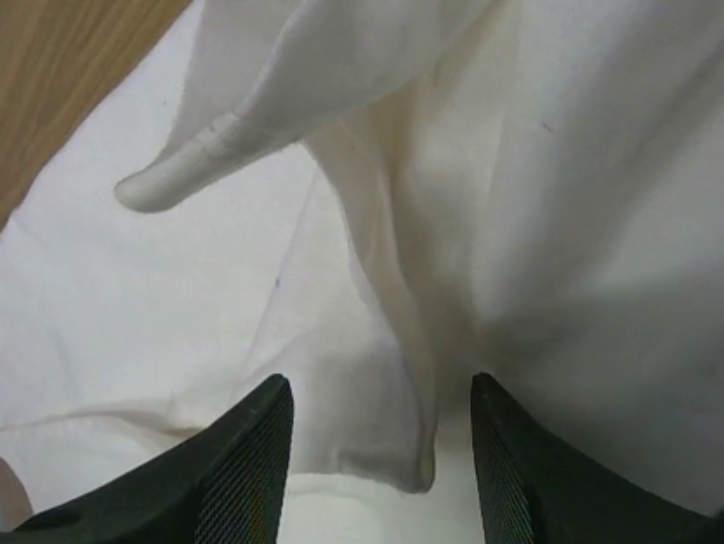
* **distance between the surface at column 535, row 247 and the surface at column 283, row 433:** 2.4 inches
* **depth of the surface at column 559, row 59:** 4.1 inches
* **the surface at column 247, row 129/the surface at column 535, row 247 farther from lens:** the surface at column 535, row 247
